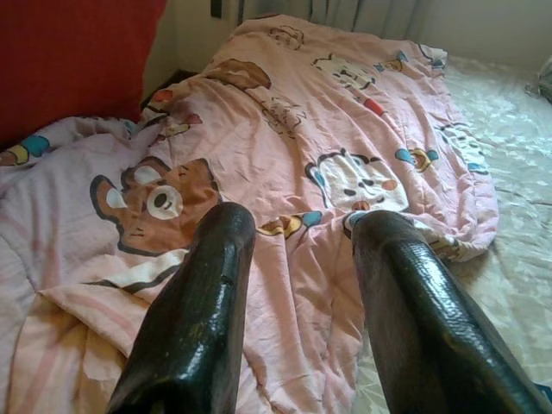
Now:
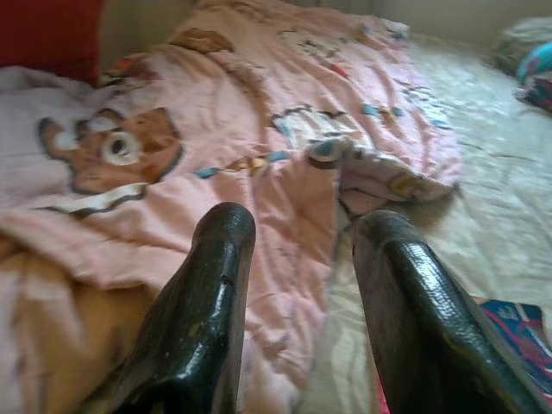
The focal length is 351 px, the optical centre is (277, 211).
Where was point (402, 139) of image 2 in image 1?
[437, 188]
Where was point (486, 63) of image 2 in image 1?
[529, 91]
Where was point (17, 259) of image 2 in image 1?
[77, 333]
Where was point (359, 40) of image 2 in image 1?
[395, 68]
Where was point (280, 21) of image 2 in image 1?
[317, 47]
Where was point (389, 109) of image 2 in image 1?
[424, 151]
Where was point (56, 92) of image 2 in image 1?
[105, 139]
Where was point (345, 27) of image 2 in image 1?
[381, 53]
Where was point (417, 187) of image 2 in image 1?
[451, 253]
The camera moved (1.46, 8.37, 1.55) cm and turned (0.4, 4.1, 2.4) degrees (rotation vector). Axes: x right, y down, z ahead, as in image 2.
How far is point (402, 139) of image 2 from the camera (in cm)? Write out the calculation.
In image 1: (437, 188)
Lens distortion: small
Corrected for the turn = (437, 188) rotated by (-0.4, -4.1, -2.4) degrees = (407, 185)
Parallax in y = 185 − 139 = 46 px
Pixels from centre = 185 − 211 = -26 px
Depth = (focal length × move down − pixels from centre × move ahead) / parallax = (351 × 8.37 − (-26) × 1.55) / 46 = (2937.87 − (-40.3)) / 46 = 2978.17 / 46 = 64.7 cm
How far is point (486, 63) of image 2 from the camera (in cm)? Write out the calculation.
In image 1: (529, 91)
Lens distortion: small
Corrected for the turn = (529, 91) rotated by (-0.4, -4.1, -2.4) degrees = (487, 90)
Parallax in y = 90 − 63 = 27 px
Pixels from centre = 90 − 211 = -121 px
Depth = (focal length × move down − pixels from centre × move ahead) / parallax = (351 × 8.37 − (-121) × 1.55) / 27 = (2937.87 − (-187.55)) / 27 = 3125.42 / 27 = 115.8 cm
